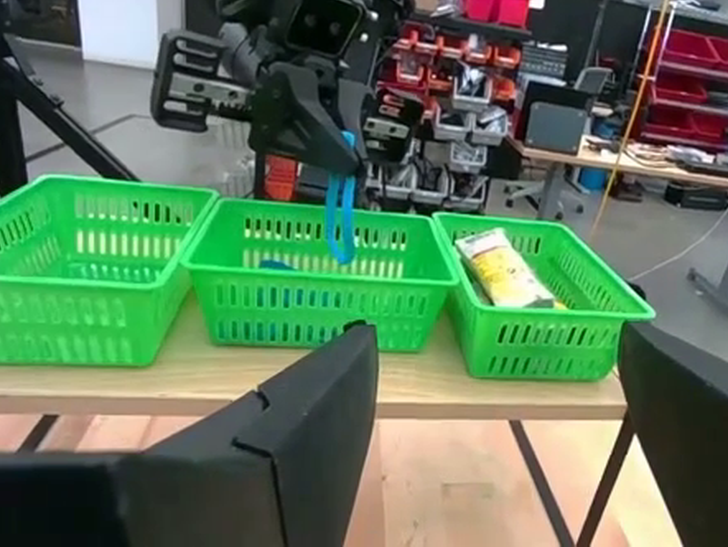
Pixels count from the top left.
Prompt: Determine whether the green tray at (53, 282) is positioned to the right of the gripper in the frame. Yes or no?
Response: no

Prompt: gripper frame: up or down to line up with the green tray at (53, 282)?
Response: down

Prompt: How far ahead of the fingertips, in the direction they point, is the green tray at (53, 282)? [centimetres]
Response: 12.6 cm

